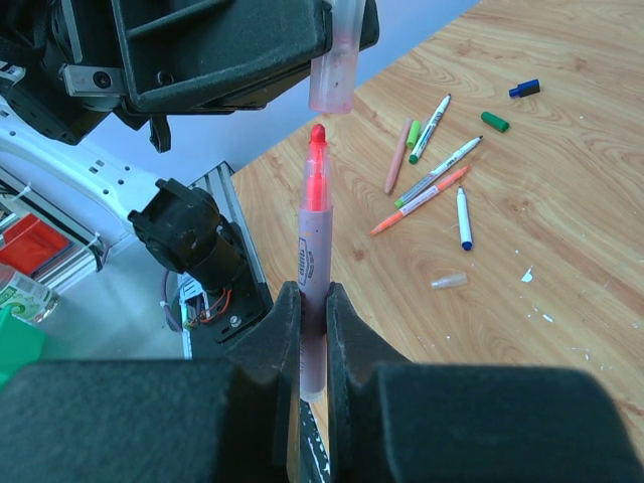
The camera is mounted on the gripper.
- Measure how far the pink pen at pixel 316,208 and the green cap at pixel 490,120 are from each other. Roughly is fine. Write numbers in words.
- Seventeen inches.
